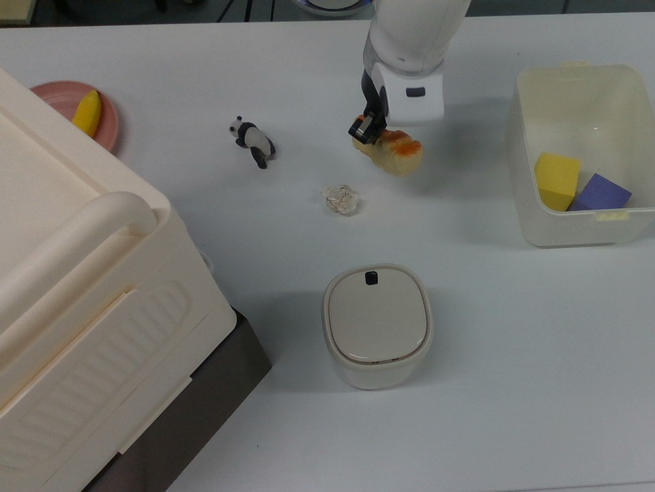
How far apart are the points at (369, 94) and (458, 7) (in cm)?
18.8
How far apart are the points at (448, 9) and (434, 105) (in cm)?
12.1
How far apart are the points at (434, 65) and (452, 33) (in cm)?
5.4
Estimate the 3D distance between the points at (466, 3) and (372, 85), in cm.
17.2
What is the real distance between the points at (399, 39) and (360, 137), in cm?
18.0
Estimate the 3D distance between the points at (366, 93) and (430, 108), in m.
0.108
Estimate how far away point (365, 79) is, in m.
0.720
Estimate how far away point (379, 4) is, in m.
0.602
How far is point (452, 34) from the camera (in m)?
0.609
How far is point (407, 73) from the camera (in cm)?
65.3
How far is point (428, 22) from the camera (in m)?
0.576
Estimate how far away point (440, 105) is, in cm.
66.8
